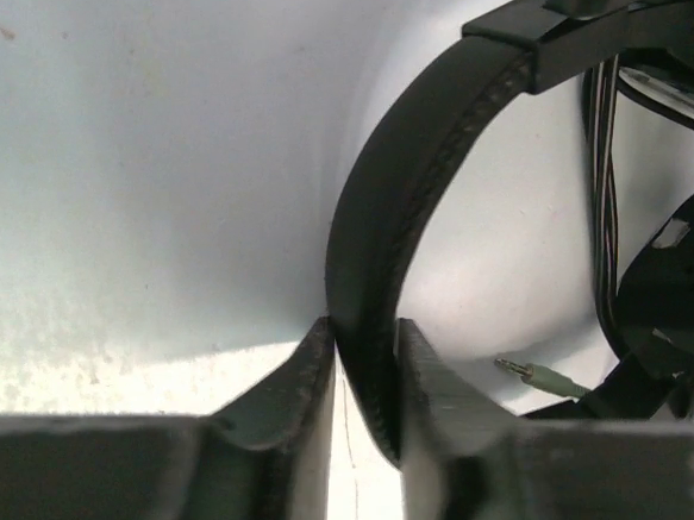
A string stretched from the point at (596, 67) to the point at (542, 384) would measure 12 centimetres.
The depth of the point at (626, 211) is 19 centimetres.
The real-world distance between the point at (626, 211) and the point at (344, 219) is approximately 13 centimetres.
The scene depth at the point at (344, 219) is 12 centimetres.
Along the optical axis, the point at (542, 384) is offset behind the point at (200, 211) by 7 centimetres.
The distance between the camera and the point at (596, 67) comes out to 15 centimetres.
